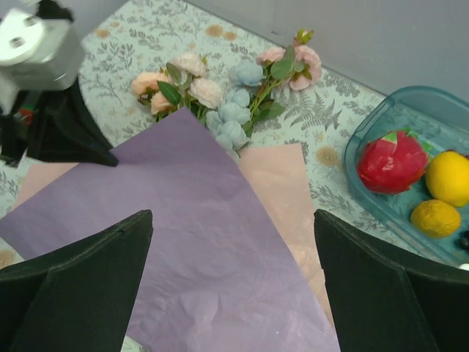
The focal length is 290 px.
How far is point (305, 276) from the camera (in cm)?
44.4
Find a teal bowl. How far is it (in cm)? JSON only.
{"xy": [364, 128], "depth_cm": 45.3}
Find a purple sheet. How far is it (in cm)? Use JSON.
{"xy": [198, 243], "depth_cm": 39.4}
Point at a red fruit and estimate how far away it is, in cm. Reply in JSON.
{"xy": [393, 161], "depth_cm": 41.9}
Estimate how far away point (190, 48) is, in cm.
63.3
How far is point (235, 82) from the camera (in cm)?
52.0
